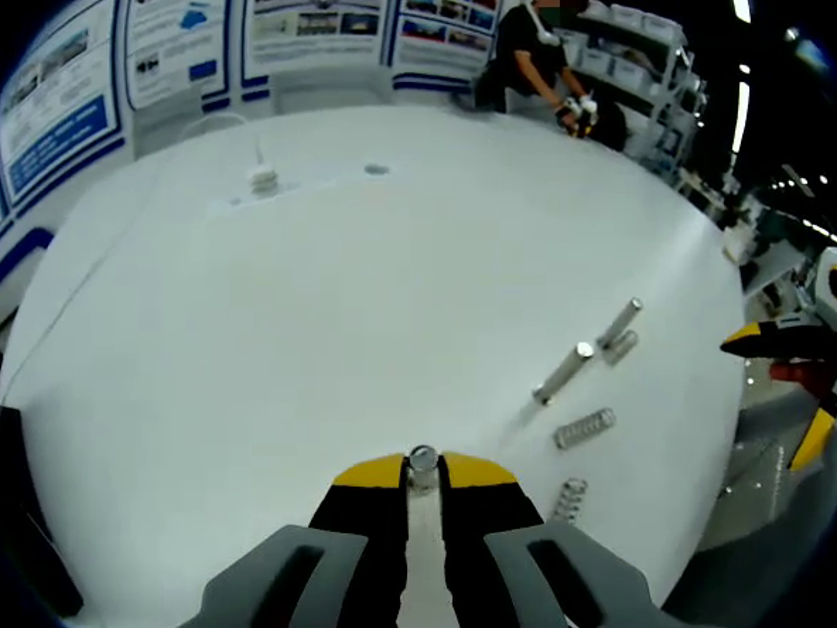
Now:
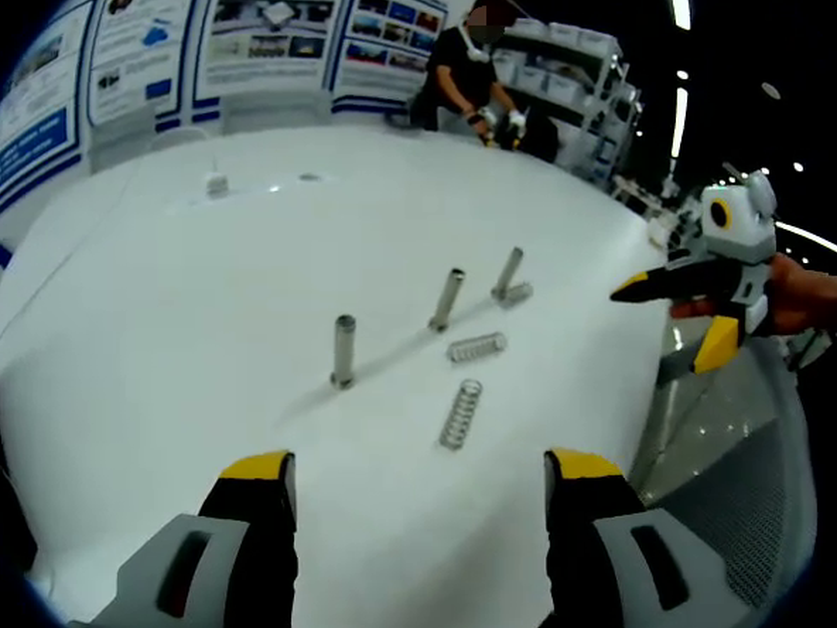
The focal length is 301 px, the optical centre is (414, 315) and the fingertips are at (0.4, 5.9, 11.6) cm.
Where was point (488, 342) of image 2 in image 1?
[597, 421]
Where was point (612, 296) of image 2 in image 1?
[722, 346]
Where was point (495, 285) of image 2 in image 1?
[601, 335]
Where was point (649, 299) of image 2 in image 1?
[757, 356]
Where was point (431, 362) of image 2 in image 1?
[538, 448]
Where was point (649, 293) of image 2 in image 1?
[757, 349]
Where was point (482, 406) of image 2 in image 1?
[588, 505]
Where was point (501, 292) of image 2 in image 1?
[606, 343]
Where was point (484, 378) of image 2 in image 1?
[591, 467]
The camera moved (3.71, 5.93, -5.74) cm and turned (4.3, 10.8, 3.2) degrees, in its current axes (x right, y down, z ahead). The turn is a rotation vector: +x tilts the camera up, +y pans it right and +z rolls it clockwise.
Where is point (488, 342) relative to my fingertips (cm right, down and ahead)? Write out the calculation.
In image 1: (597, 421)
Lens distortion: too large to triangulate
Estimated depth ~ 24.7 cm
Right of the camera ~ 6.2 cm
Down from the camera ~ 2.3 cm
From the fingertips = (right, down, depth) - fingertips = (6.2, 2.3, 24.7) - (0.4, 5.9, 11.6) = (5.8, -3.6, 13.1) cm
If I closed now, would that point be between the fingertips? no
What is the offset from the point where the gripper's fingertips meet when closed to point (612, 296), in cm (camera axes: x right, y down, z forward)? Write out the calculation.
In image 1: (722, 346)
Lens distortion: too large to triangulate
Estimated depth ~ 25.5 cm
Right of the camera ~ 20.0 cm
Down from the camera ~ -1.9 cm
From the fingertips = (right, down, depth) - fingertips = (20.0, -1.9, 25.5) - (0.4, 5.9, 11.6) = (19.6, -7.8, 13.9) cm
If I closed now, would that point be between the fingertips? no
